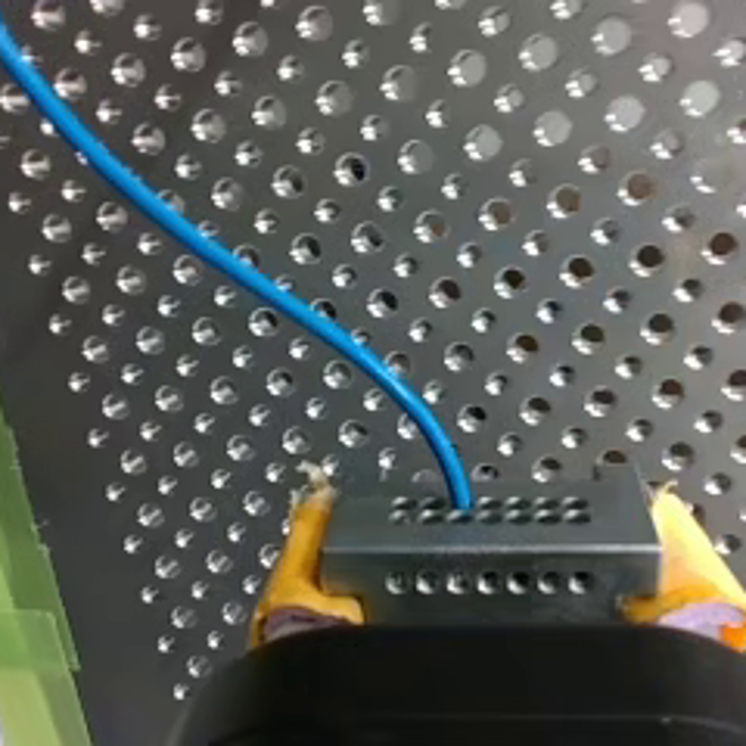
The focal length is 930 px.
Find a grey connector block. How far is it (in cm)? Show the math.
Position in the image: (536, 557)
Edge pixels: (323, 558), (656, 541)
Apparent size = sqrt((656 - 323)^2 + (558 - 541)^2) = 333 px
Real size ≈ 4.0 cm
Depth = focal length * real size / apparent size = 930 * 4.0 / 333 = 11.2 cm
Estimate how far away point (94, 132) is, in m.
0.284
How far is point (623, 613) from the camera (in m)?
0.113
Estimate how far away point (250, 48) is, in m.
0.268
